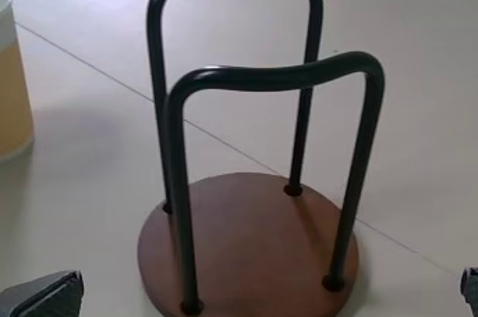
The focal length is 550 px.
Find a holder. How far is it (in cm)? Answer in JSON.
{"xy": [266, 230], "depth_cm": 27.5}
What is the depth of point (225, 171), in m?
0.320
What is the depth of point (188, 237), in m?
0.203
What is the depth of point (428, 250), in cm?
27.4
